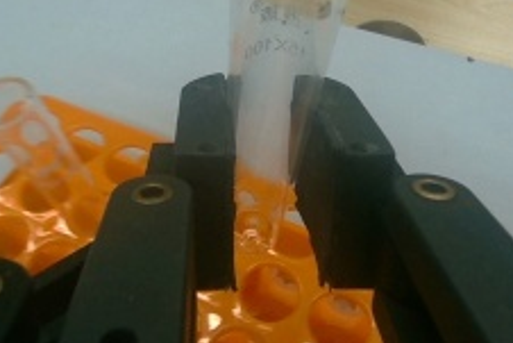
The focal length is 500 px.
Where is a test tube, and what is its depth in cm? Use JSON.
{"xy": [21, 126], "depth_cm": 11.9}
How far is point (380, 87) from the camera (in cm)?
27.4
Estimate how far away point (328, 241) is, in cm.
8.3
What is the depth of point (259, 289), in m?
0.155
